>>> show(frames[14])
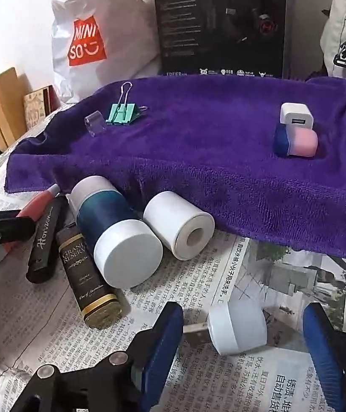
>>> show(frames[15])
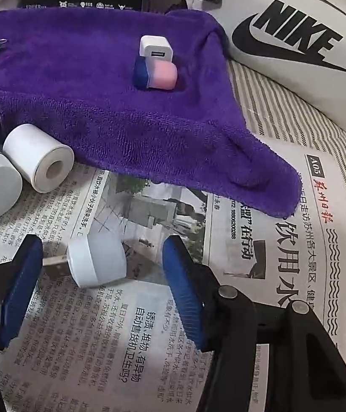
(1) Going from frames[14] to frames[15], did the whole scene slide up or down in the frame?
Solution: Up.
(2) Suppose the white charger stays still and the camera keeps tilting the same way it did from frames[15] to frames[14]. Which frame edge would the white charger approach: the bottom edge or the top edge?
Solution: The bottom edge.
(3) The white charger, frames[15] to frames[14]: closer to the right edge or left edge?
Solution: Right edge.
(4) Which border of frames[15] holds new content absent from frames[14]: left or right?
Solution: Right.
